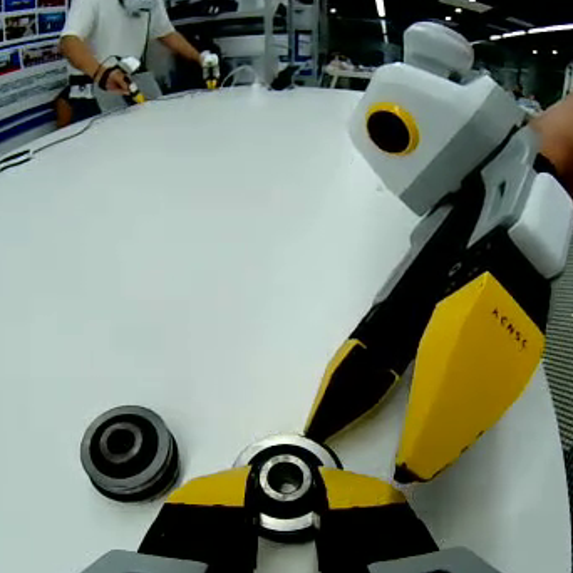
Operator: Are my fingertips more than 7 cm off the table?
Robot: Nope.
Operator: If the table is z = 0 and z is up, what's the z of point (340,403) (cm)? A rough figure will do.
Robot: About 2 cm.
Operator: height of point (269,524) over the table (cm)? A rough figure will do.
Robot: About 2 cm.
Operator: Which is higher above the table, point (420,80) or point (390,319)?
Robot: Point (420,80).
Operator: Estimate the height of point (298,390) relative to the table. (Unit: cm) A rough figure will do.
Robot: About 0 cm.
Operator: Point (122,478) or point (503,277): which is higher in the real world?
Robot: Point (503,277).
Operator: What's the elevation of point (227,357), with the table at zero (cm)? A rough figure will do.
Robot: About 0 cm.
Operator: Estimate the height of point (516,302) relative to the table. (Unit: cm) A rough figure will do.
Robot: About 10 cm.
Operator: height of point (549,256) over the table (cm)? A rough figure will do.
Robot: About 11 cm.
